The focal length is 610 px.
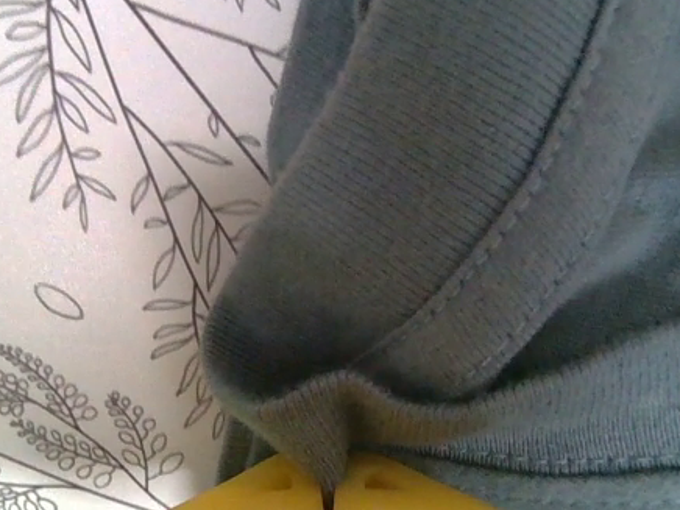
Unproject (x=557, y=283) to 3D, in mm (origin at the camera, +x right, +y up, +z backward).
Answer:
(27, -3, -76)

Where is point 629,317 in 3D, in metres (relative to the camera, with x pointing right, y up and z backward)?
(0.042, -0.009, -0.089)

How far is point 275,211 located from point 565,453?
0.179 feet

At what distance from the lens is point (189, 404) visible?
0.097 meters

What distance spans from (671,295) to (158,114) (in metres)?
0.077

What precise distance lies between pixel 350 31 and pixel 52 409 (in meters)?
0.073

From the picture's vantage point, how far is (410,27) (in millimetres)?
68

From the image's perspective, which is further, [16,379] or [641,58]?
[16,379]

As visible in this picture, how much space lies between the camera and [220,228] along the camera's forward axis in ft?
0.293

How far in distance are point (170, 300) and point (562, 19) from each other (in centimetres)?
6.4

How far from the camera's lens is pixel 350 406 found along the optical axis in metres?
0.080

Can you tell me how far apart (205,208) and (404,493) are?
0.157ft

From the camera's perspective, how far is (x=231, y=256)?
3.58 inches

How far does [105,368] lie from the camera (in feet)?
0.305

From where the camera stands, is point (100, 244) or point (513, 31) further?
point (100, 244)

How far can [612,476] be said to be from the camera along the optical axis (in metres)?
0.089

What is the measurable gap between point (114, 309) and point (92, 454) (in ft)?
0.084

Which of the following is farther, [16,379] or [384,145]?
[16,379]

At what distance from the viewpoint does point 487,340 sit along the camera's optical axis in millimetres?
77

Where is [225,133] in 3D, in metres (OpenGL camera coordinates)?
(-0.016, 0.017, -0.086)

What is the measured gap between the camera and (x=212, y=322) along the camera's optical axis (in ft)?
0.263
